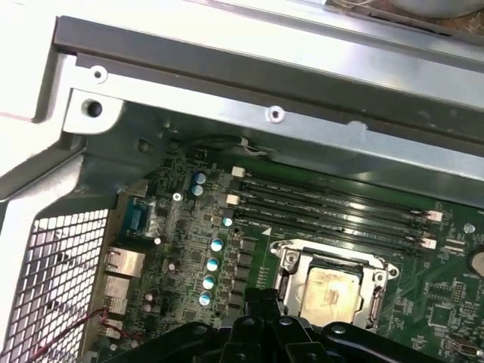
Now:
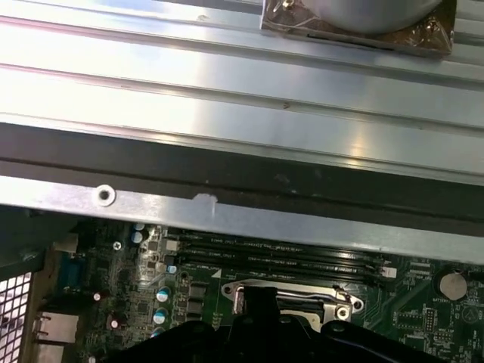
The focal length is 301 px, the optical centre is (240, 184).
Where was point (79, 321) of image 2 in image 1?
[144, 259]
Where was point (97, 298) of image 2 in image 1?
[158, 242]
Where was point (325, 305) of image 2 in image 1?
[364, 268]
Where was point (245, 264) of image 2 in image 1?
[294, 224]
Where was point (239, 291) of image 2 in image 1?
[286, 249]
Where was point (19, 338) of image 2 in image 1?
[95, 266]
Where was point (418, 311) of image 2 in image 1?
[448, 284]
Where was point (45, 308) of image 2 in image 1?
[115, 244]
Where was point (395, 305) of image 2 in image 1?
[428, 276]
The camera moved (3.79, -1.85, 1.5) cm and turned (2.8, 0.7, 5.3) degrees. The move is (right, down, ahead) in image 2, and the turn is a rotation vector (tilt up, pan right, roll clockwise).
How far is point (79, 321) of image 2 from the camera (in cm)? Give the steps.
Same point in image 1: (144, 259)
Lens distortion: small
With the camera's turn undone = (144, 259) rotated by (-2.8, -0.7, -5.3) degrees = (147, 284)
Parallax in x = 147 - 79 = 68 px
Pixels from centre = 147 - 240 = -93 px
Depth = (focal length * move right - pixels from centre * move ahead) / parallax = (301 * 3.79 - (-93) * 1.5) / 68 = (1140.79 - (-139.5)) / 68 = 1280.29 / 68 = 18.8 cm
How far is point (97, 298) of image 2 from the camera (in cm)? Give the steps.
Same point in image 1: (158, 242)
Lens distortion: small
With the camera's turn undone = (158, 242) rotated by (-2.8, -0.7, -5.3) degrees = (160, 265)
Parallax in x = 160 - 97 = 63 px
Pixels from centre = 160 - 240 = -80 px
Depth = (focal length * move right - pixels from centre * move ahead) / parallax = (301 * 3.79 - (-80) * 1.5) / 63 = (1140.79 - (-120)) / 63 = 1260.79 / 63 = 20.0 cm
